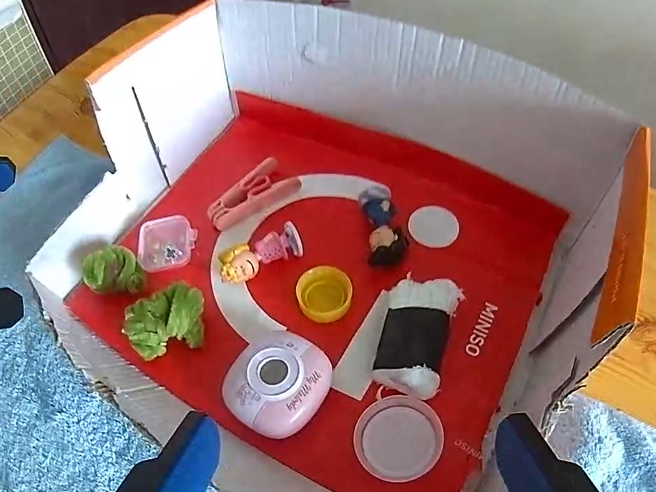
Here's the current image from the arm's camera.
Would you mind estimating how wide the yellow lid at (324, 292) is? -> Approx. 29 millimeters.
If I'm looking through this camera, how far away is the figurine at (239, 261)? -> Approx. 224 millimeters.
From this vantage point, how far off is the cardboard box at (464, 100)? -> Approx. 211 millimeters.
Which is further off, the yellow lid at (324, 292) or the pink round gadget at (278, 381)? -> The yellow lid.
